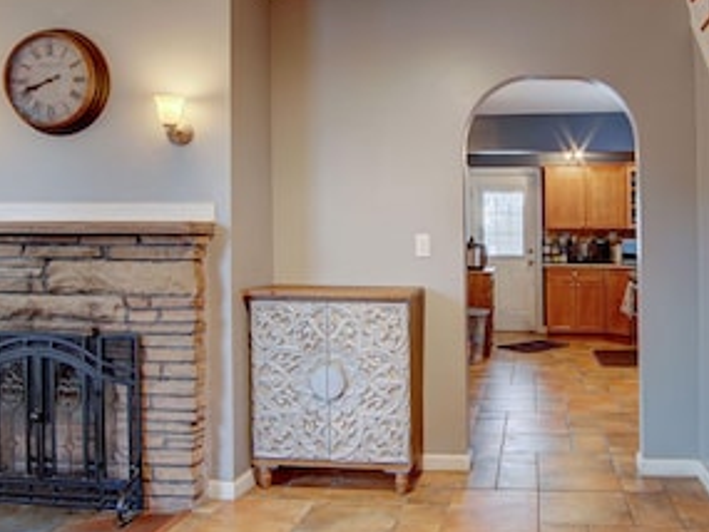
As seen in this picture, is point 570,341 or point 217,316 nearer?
point 217,316

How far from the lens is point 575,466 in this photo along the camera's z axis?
3.67 metres

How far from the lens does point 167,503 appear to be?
3.45 m

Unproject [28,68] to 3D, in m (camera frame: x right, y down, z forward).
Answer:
(-1.51, -0.96, 3.70)

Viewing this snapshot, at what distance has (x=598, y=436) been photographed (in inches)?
164

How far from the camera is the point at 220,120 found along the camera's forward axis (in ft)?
11.4

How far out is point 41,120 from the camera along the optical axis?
12.1ft

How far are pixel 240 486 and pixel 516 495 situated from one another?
1.33m

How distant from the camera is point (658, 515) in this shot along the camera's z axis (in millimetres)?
2976

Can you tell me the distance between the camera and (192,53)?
349 cm

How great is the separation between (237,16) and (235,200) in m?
0.89

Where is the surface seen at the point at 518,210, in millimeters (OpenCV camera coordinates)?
(2009, -679, 8277)

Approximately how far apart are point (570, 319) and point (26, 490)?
5.92 meters

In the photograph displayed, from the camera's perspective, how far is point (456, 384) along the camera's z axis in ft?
12.2

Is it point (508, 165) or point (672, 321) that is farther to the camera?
point (508, 165)

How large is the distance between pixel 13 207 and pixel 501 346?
16.7 feet

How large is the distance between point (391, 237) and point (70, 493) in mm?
1883

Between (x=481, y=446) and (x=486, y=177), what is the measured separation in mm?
4776

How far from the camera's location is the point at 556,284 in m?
8.02

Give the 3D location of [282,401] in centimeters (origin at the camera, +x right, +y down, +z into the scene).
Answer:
(-32, 66, 364)
